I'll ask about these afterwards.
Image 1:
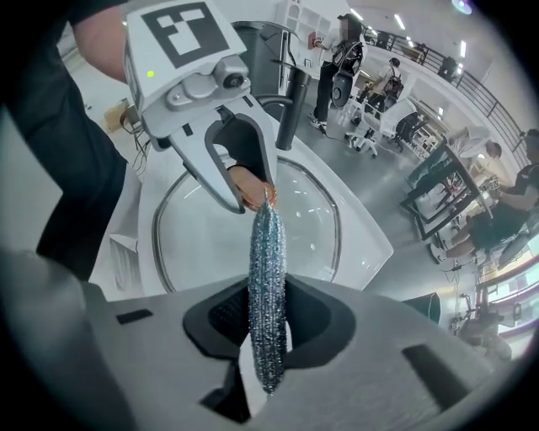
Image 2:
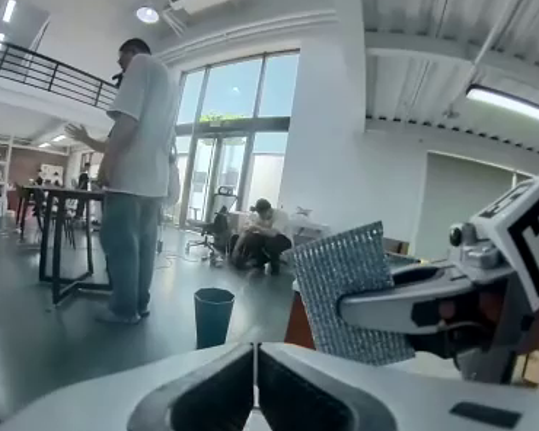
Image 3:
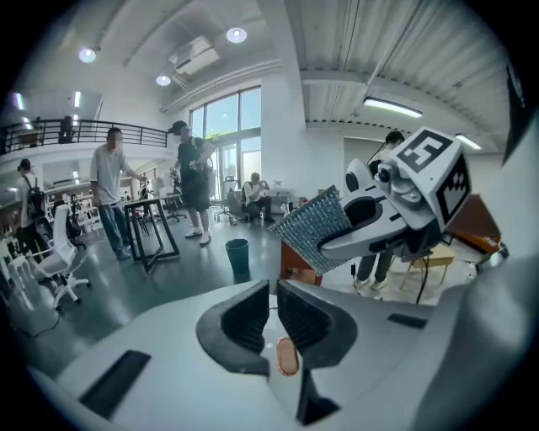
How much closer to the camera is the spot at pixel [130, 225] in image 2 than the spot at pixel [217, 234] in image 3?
51.0 inches
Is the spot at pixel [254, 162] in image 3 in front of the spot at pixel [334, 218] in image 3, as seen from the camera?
no
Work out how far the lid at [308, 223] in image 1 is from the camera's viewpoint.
approximately 8.4 inches
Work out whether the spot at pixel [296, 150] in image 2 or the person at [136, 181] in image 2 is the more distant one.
the spot at pixel [296, 150] in image 2
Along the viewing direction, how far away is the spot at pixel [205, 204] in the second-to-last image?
approximately 199.8 inches
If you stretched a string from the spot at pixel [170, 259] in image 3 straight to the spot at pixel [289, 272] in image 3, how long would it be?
approximately 61.5 inches
